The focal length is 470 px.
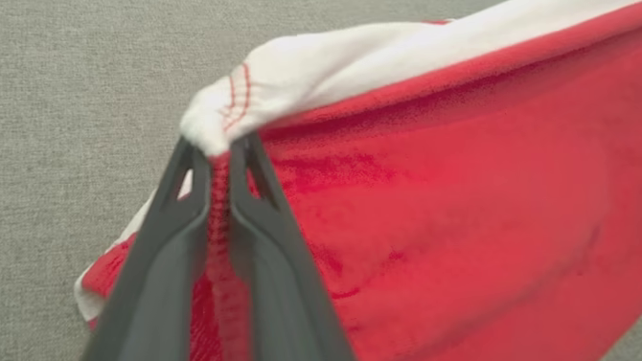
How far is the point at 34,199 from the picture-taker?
16.9 cm

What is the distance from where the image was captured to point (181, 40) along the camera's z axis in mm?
259

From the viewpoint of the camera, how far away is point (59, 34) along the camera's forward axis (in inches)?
8.91

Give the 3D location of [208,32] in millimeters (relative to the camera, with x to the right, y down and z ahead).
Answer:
(-66, -90, 272)

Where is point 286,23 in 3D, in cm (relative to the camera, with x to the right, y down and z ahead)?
(-2.2, -10.4, 30.6)

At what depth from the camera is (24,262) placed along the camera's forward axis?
15.5 centimetres

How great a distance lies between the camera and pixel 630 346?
9.89 inches

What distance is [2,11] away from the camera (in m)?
0.222

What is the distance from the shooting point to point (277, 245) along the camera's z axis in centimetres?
7.4

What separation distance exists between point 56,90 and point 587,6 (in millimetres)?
236

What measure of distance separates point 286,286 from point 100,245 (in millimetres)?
129

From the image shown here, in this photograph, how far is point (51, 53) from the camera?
21.5cm

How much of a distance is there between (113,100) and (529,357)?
0.682 ft

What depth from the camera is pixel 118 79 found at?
0.725 ft

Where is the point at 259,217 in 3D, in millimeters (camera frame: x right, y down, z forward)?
(-10, 6, 78)

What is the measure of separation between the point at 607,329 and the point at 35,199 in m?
0.250

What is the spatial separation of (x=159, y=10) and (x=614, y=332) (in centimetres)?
28.3
